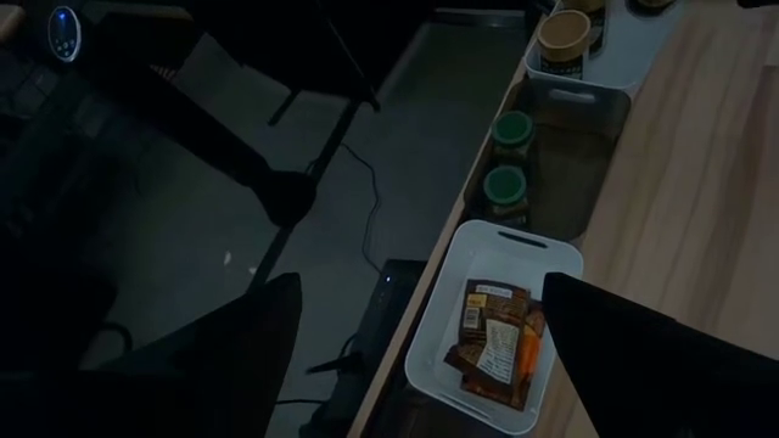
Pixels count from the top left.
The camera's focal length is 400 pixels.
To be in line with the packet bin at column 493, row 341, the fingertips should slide 10cm right.
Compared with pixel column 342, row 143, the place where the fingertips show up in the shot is lower.
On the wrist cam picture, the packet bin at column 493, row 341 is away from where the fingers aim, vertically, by 22cm down.
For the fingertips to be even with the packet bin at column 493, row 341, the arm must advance 28cm.
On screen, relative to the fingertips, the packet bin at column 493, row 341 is lower.
